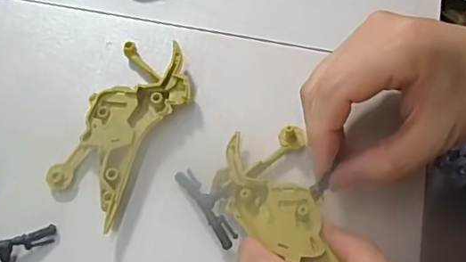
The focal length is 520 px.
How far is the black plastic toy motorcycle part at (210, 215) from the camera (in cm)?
26.1
